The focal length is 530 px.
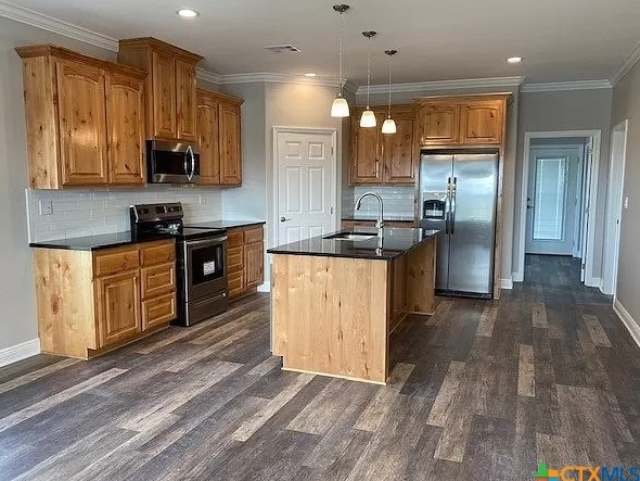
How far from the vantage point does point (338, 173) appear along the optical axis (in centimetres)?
684

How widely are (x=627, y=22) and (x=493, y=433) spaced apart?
3402 millimetres

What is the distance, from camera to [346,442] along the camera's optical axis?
2802 mm

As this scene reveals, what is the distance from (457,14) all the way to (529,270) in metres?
5.31

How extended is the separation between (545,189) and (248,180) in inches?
247

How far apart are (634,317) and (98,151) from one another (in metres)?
4.95

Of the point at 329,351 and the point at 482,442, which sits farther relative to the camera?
the point at 329,351

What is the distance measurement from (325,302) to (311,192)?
124 inches

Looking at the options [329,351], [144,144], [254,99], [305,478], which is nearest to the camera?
[305,478]

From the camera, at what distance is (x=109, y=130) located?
4372 millimetres

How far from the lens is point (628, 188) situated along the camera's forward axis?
5.47m

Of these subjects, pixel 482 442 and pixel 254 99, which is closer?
pixel 482 442

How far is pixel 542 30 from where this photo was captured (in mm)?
4450

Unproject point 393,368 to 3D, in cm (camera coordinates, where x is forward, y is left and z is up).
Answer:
(393, -55, -96)

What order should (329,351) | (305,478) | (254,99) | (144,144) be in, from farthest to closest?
(254,99), (144,144), (329,351), (305,478)

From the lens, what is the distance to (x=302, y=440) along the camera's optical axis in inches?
111

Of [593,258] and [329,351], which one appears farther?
[593,258]

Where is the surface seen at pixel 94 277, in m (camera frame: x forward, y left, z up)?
(3.97, 1.70, -0.28)

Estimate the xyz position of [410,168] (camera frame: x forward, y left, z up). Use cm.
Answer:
(696, -119, 94)

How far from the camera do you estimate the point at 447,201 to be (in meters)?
6.30

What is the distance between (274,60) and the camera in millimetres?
5623

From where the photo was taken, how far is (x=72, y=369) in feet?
12.7

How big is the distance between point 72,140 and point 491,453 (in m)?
3.60
